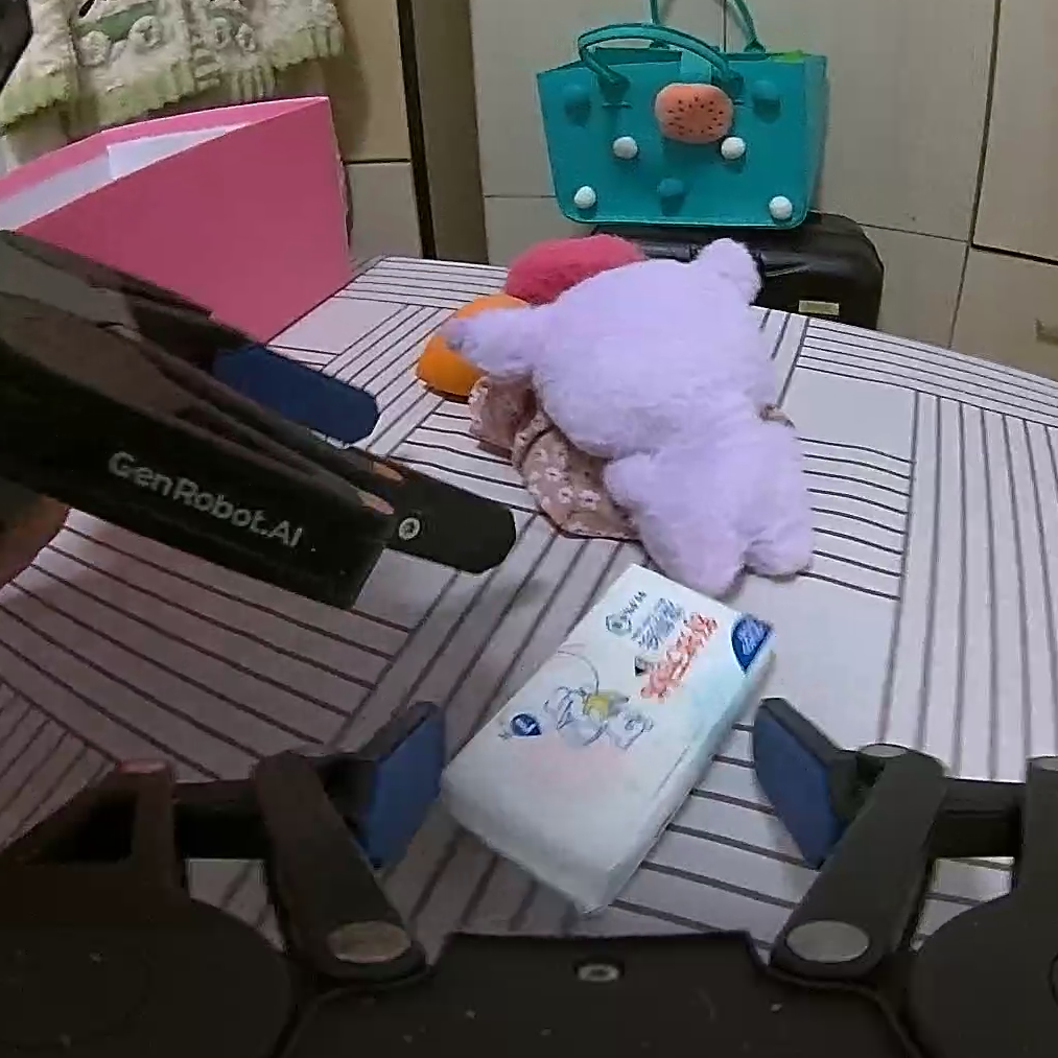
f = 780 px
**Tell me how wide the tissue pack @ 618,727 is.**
4.3 cm

